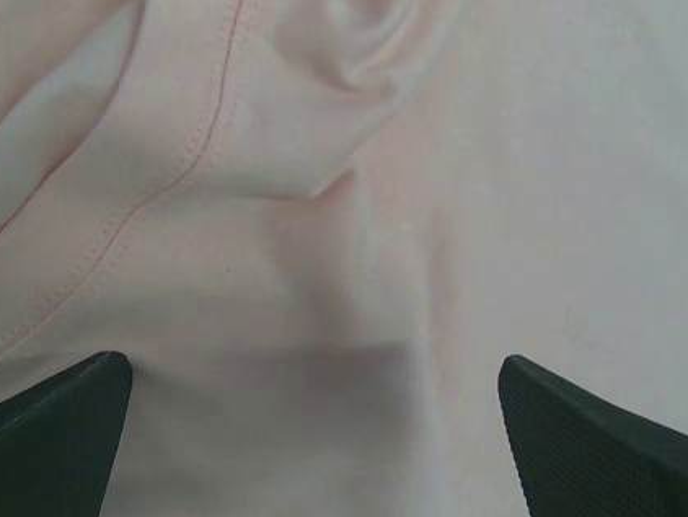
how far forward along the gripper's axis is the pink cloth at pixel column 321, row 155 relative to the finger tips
The approach depth from the fingertips to the pink cloth at pixel column 321, row 155 is about 0.05 m.
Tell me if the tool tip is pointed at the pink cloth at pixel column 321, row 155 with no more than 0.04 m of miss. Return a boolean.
True
